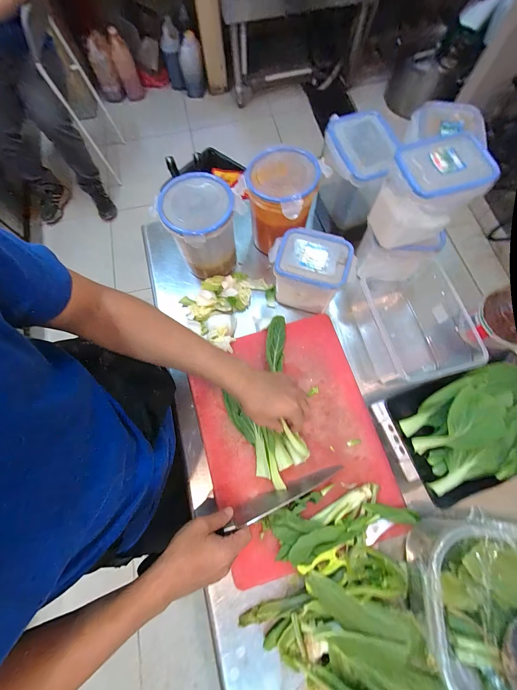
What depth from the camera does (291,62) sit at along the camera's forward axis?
71.21 inches

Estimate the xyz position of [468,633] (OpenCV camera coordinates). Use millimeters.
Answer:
(269, 369, 348)

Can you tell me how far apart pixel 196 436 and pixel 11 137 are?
1.88m

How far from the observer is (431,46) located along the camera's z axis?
167.0cm

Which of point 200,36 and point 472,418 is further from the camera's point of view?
point 200,36

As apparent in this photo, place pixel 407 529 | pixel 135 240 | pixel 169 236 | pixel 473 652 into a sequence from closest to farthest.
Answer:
pixel 473 652 → pixel 407 529 → pixel 169 236 → pixel 135 240

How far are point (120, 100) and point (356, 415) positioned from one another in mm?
2620

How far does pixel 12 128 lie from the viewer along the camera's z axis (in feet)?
4.41

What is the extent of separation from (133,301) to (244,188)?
11.15 inches

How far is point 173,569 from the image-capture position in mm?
323

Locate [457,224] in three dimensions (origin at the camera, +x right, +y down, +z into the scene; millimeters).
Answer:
(1237, -749, 1687)

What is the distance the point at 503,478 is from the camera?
0.39m

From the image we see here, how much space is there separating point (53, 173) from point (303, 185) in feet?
5.76

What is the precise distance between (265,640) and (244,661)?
4.4 cm

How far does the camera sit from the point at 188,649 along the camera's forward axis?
1018mm

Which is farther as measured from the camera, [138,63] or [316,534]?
[138,63]

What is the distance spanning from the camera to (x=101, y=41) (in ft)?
5.97

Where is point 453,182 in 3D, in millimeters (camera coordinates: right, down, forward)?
(258, -215, 359)

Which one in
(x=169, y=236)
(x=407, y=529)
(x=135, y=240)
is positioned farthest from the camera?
(x=135, y=240)

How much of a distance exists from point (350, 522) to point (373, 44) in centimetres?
267.8

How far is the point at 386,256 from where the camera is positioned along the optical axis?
499 millimetres

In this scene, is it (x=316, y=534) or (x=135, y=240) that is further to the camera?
(x=135, y=240)

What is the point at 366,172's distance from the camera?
0.45 m
